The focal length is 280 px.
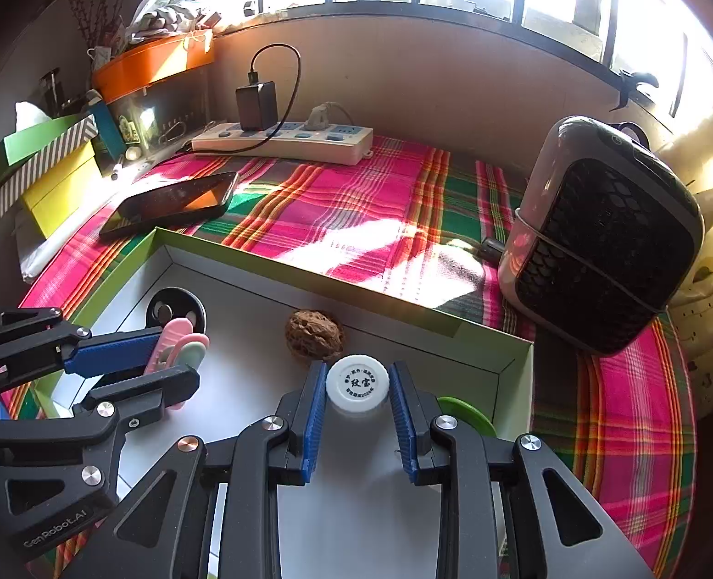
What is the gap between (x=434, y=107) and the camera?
33.6 cm

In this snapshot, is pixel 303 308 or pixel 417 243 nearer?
pixel 303 308

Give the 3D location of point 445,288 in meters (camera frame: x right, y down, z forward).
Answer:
(0.058, -0.001, 0.180)

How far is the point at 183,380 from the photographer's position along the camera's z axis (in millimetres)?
99

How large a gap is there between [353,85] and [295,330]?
1.335 ft

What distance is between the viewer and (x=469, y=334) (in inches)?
4.89

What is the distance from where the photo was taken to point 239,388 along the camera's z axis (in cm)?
13.0

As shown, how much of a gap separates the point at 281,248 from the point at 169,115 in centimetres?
44.3

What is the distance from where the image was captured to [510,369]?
0.124m

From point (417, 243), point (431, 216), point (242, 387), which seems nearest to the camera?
point (242, 387)

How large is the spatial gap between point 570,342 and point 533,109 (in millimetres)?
323

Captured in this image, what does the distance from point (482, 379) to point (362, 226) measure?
0.469 ft

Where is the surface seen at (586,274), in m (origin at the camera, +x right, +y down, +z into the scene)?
(0.125, -0.009, 0.116)

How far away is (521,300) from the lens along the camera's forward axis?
0.500ft

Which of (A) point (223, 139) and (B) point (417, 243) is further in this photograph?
(A) point (223, 139)

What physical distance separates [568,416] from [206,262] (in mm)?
247

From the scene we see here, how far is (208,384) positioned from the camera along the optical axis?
0.427ft

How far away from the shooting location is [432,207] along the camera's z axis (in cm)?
24.8

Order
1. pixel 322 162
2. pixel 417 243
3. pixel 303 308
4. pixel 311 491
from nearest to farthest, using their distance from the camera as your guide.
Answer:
1. pixel 311 491
2. pixel 303 308
3. pixel 417 243
4. pixel 322 162

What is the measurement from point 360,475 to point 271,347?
81 mm

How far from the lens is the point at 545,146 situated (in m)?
0.115

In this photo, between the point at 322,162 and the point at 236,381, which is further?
the point at 322,162

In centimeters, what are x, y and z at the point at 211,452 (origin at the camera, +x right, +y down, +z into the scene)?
(-4.4, 4.9, 6.7)
